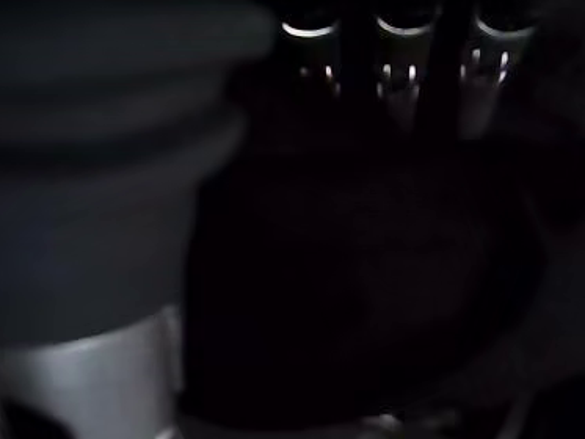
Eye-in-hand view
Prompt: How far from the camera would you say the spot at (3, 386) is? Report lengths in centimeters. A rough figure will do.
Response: 7 cm

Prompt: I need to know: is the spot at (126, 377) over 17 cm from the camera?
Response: No

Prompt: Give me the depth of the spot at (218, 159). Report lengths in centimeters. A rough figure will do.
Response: 7 cm

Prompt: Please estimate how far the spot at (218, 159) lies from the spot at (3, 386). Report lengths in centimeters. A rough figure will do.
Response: 5 cm

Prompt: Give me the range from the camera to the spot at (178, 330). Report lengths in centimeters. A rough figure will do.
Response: 8 cm

